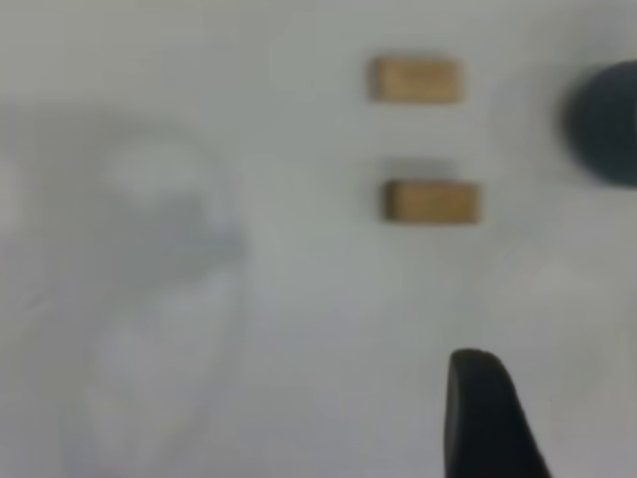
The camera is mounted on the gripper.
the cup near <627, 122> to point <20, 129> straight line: 40.7 cm
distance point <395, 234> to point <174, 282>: 16.0 cm
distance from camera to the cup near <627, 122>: 51.6 cm
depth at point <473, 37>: 54.7 cm
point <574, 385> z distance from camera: 56.9 cm
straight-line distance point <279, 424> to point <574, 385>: 22.6 cm
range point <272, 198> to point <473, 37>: 19.0 cm
